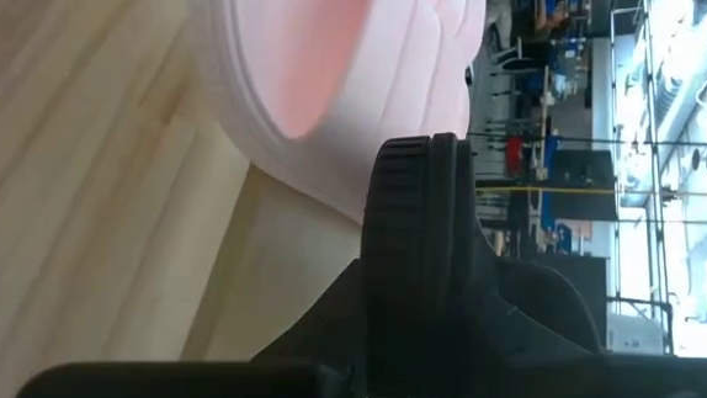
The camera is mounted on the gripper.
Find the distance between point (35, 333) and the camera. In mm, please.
221 mm

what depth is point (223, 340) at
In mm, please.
146 mm

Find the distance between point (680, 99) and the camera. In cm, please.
389.5 cm

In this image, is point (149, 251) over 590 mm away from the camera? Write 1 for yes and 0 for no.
0

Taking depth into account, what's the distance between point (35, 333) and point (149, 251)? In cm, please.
7.8 cm

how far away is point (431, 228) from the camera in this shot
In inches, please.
3.4 in

